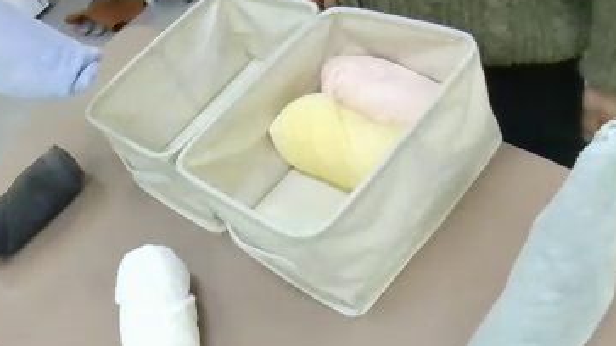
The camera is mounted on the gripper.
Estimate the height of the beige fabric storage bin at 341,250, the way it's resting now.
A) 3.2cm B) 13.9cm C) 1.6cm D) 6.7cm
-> B
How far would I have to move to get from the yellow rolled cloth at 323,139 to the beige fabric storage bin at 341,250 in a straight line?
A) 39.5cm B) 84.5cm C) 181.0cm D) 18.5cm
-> D
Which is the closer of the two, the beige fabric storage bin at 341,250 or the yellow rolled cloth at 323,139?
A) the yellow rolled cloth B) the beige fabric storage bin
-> B
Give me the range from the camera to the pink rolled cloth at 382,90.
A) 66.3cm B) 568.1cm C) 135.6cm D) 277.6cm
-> A
